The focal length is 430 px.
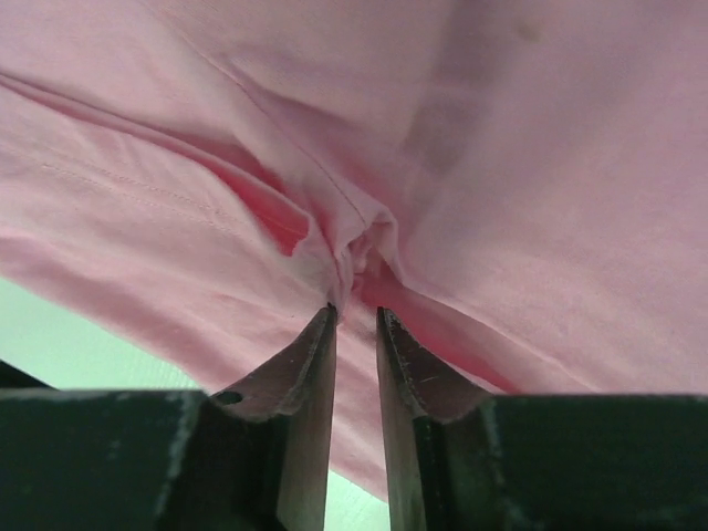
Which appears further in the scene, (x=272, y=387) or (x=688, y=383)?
(x=688, y=383)

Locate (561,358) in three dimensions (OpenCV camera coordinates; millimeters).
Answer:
(70, 34, 153)

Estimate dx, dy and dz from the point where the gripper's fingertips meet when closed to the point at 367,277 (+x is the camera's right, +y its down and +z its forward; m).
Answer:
(0.003, -0.012, 0.008)

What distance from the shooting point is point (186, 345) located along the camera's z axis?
198mm

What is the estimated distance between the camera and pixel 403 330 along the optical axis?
12.0 cm

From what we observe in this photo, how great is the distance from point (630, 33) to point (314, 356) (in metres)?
0.109

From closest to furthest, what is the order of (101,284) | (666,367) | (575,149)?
(575,149), (666,367), (101,284)

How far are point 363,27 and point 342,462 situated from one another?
0.185m

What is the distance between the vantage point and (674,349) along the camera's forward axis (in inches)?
5.58

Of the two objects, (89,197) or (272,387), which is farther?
(89,197)

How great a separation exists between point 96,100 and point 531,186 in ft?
0.480

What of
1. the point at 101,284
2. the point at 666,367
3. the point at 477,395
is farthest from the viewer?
the point at 101,284

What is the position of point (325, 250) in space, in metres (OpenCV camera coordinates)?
(-0.012, -0.004, 0.146)

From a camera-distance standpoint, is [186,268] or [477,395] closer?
[477,395]

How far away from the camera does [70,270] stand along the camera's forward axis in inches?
7.59

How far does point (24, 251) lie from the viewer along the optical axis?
194 mm

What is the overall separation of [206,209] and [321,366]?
3.31 inches

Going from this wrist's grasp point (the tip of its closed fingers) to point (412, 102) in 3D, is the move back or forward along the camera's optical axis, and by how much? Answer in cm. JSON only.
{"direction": "back", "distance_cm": 2.4}

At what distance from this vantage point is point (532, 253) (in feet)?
0.456

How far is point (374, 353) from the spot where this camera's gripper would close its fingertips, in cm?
3.1

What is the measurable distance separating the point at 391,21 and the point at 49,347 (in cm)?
24.2

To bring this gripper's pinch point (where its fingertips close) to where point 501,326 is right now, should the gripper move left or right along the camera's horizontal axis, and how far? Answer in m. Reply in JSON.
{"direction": "right", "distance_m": 0.050}

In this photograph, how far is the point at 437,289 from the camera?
0.502ft

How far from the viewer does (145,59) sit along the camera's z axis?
0.135 metres

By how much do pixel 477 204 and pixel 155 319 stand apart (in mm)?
148

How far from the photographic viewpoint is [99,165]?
15.3 cm

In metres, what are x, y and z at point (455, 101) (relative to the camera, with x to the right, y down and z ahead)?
(0.026, -0.046, 0.124)
